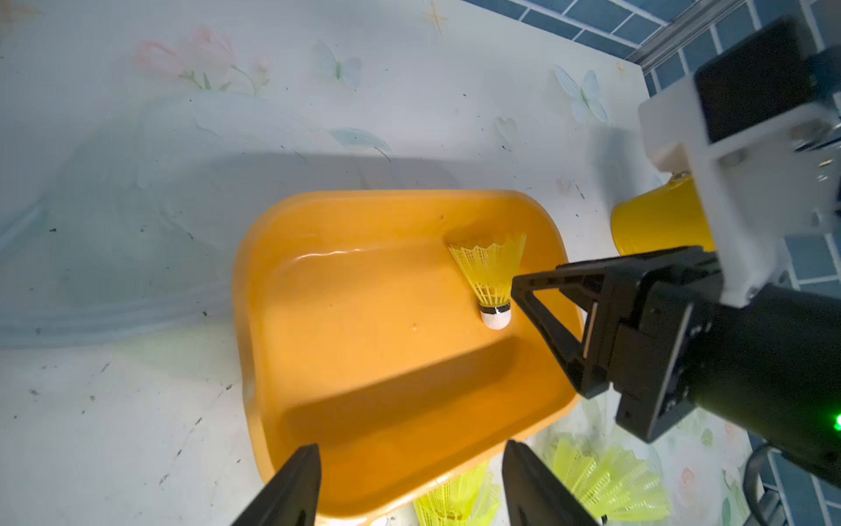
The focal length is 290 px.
Measuring sideways from the neon yellow-green shuttlecock seen at column 614, row 485, which edge of the frame, left or right, could a ruler reach in the shortest distance?
Right
Pushing the neon yellow-green shuttlecock seen at column 614, row 485 from its left side in the image, would it travel toward the edge or the middle of the photo?
The edge
Would the test x < width / 2 evaluate to true for the yellow cup seen at column 658, row 222?
No
